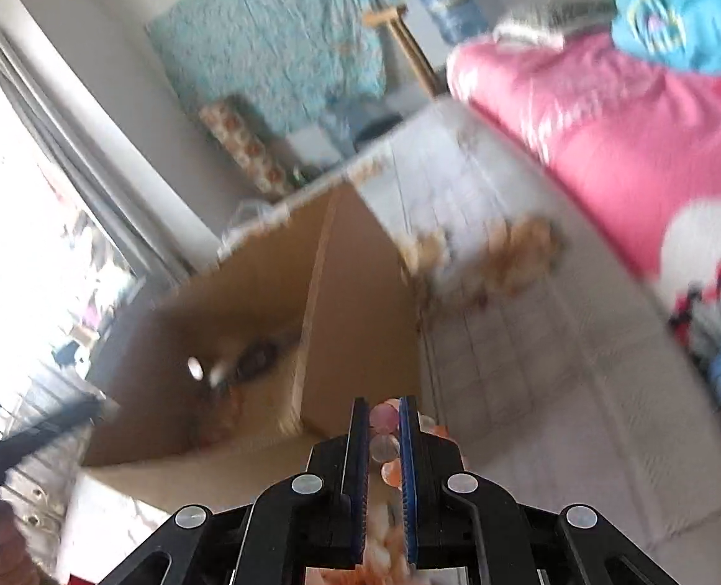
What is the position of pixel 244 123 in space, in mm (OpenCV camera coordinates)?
(-648, -939, 1901)

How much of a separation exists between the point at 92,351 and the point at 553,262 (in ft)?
5.72

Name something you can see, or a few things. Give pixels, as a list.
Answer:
- box (256, 338)

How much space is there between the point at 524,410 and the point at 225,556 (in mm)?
176

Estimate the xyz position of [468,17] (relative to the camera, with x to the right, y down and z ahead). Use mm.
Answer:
(465, -1295, 1384)

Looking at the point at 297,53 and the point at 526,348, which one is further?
the point at 297,53

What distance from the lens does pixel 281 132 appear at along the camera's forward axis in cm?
203.2

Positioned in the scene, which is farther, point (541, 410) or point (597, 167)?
point (597, 167)

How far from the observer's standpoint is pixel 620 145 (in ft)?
0.81

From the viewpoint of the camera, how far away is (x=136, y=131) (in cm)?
154.8

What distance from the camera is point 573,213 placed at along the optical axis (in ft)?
0.85

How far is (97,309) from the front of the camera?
1.57 metres

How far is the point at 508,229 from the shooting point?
0.952 feet

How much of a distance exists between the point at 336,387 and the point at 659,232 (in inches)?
8.57

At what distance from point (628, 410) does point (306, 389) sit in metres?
0.15

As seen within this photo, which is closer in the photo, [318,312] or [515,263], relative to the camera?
[318,312]

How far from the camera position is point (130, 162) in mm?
1571

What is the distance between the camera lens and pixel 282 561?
55mm
